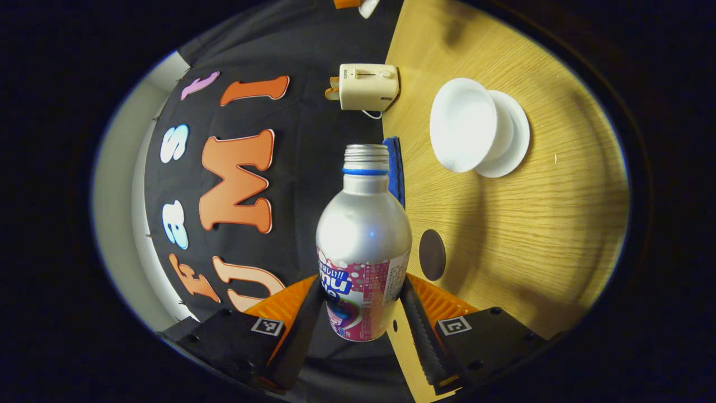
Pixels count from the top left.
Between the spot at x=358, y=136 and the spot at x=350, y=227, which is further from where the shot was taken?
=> the spot at x=358, y=136
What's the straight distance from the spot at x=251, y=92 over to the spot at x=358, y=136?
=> 0.483 m
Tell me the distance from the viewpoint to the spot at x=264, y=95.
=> 0.480 m
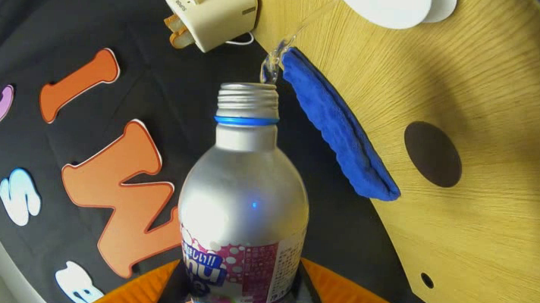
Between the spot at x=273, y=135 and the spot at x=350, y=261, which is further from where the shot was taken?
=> the spot at x=350, y=261
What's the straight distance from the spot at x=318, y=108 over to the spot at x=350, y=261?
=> 0.404 m
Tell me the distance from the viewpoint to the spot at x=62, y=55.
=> 0.463 m
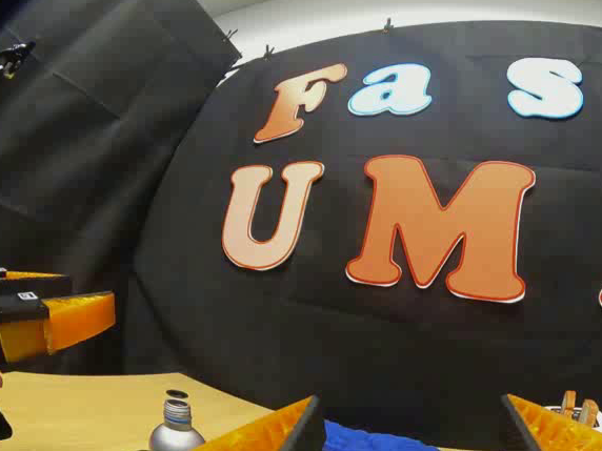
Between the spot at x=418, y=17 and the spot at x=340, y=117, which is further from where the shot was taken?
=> the spot at x=418, y=17
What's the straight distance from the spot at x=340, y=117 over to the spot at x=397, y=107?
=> 0.172 m
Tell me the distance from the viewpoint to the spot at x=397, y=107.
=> 0.863 m
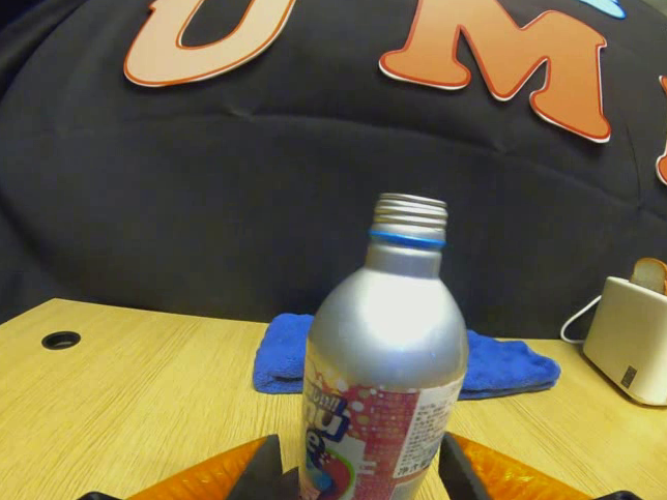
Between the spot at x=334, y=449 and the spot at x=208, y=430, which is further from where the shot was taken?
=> the spot at x=208, y=430
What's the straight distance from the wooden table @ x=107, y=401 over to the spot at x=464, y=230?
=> 0.438 m
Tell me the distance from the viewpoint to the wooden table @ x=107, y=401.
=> 0.192 m
